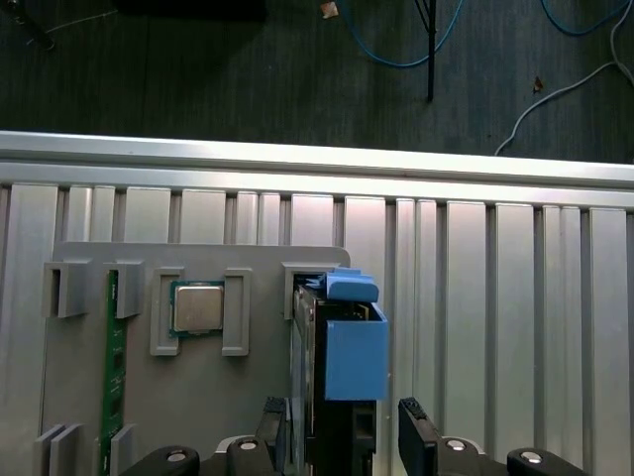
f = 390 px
Question: Let me know the depth of the disk at (342, 358).
(1) 10.9 inches
(2) 23.4 inches
(3) 50.5 inches
(4) 5.0 inches
Answer: (4)

Question: Let me know the depth of the memory stick at (114, 368).
(1) 29.0 inches
(2) 9.8 inches
(3) 49.9 inches
(4) 16.9 inches
Answer: (2)

Question: Let me know the depth of pixel (235, 444).
(1) 4.2 inches
(2) 2.3 inches
Answer: (1)

Question: Let me know the depth of pixel (132, 70).
(1) 99.4 inches
(2) 150.9 inches
(3) 43.1 inches
(4) 65.5 inches
Answer: (3)

Question: Let me know the depth of the processor at (199, 308).
(1) 2.9 inches
(2) 19.6 inches
(3) 5.4 inches
(4) 10.3 inches
Answer: (4)

